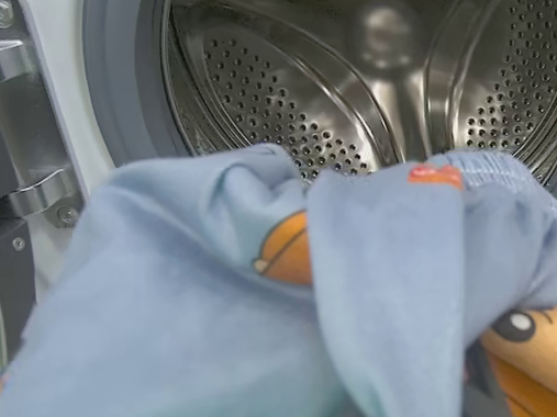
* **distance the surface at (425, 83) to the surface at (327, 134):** 5.2 inches
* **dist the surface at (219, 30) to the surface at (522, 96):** 13.9 inches
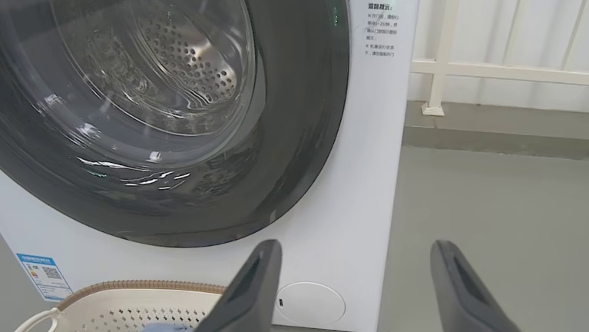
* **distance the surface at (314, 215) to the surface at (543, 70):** 39.2 inches
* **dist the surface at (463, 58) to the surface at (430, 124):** 9.7 inches
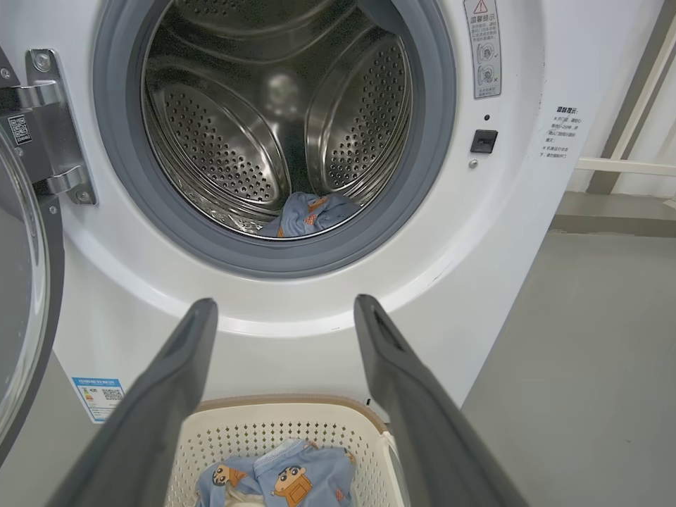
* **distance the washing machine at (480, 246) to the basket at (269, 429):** 13.8 inches
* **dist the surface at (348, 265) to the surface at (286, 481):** 11.4 inches
